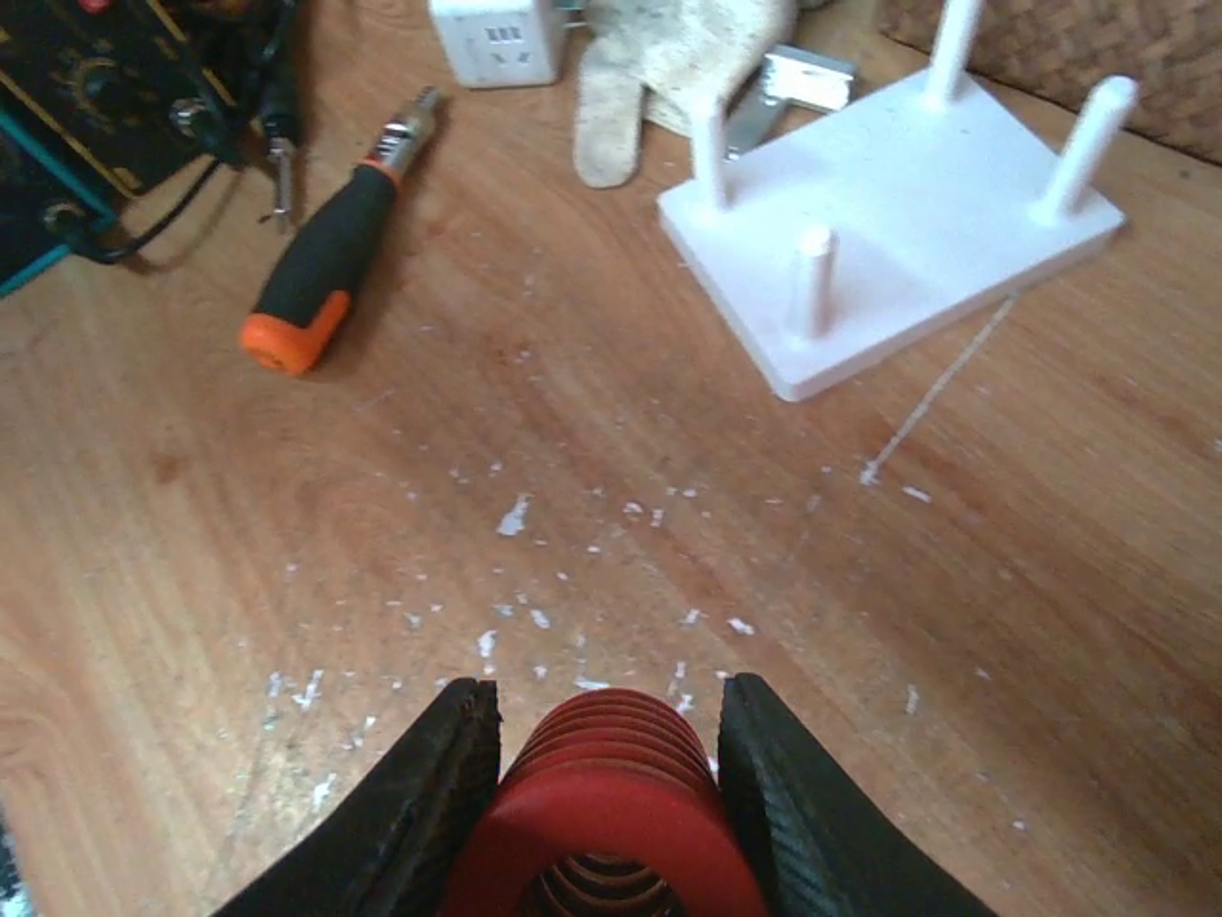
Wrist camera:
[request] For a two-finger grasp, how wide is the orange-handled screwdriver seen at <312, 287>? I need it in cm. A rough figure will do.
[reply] That'd be about 3 cm.
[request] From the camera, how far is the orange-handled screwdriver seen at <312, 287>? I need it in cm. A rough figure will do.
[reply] Close to 34 cm.
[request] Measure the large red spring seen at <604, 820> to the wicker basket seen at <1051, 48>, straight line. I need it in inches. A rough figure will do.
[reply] They're about 15 in apart.
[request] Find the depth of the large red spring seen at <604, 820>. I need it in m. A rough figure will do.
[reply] The large red spring seen at <604, 820> sits about 0.07 m away.
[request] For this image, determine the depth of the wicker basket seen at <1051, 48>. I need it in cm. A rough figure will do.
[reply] Approximately 32 cm.
